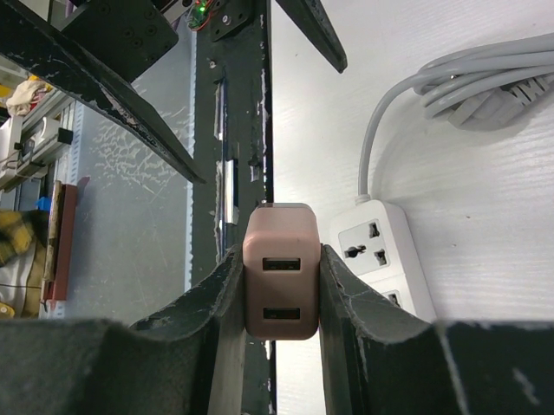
What's the range from the camera to point (172,327) (cm)? No need to be exact. Return JSON.
Answer:
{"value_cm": 7}
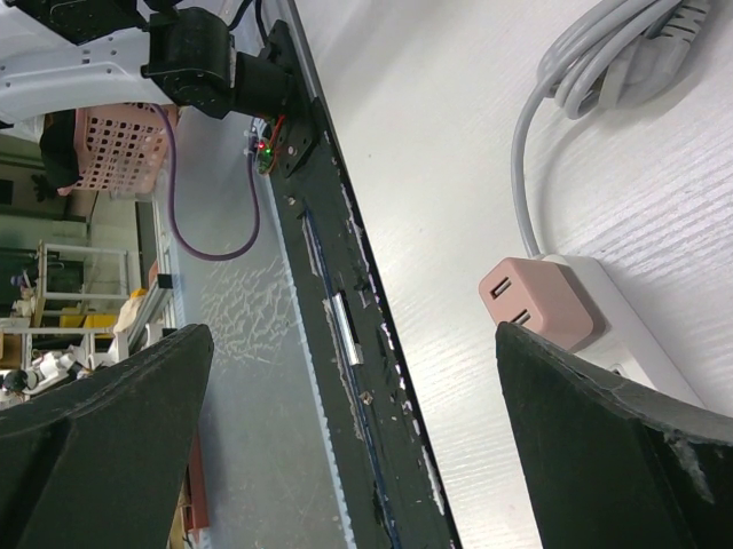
What's the range from the camera to point (665,344) (cm)? No need to be exact. Return JSON.
Answer:
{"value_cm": 24}
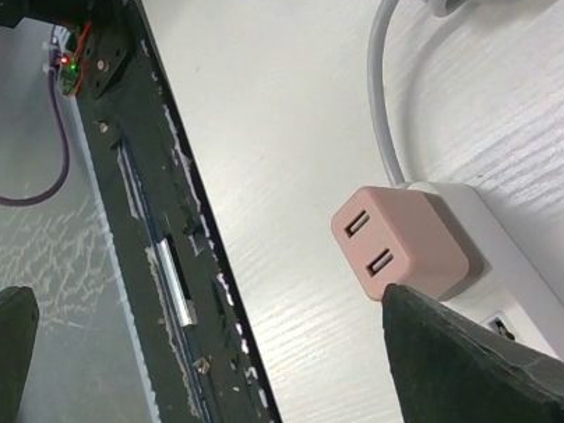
What's the range from the camera to point (401,56) (cm)? No need to be exact. Return JSON.
Answer:
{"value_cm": 31}
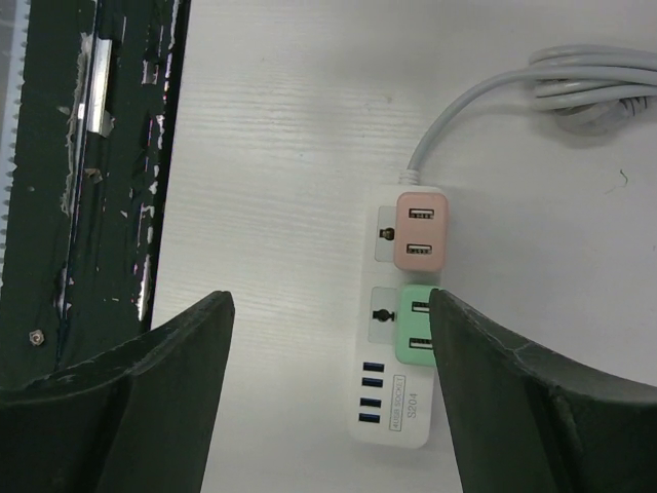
What's the range from the camera to point (193,112) (cm)? No need to be exact. Return JSON.
Answer:
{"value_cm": 32}
